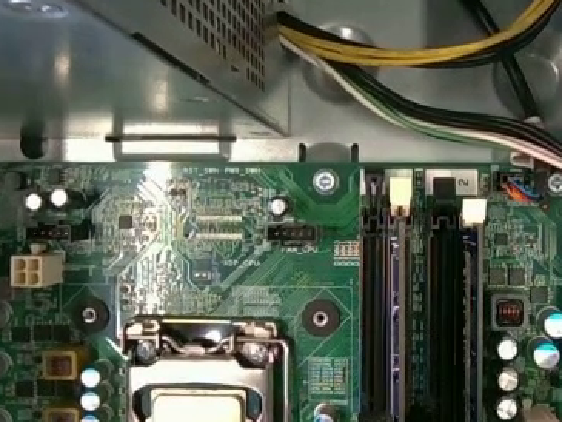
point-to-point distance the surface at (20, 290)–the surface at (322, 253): 99 mm
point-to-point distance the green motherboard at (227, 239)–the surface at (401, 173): 59 mm
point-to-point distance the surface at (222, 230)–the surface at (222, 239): 3 mm
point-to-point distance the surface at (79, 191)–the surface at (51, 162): 13 mm
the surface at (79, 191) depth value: 208 mm
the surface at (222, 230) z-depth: 199 mm
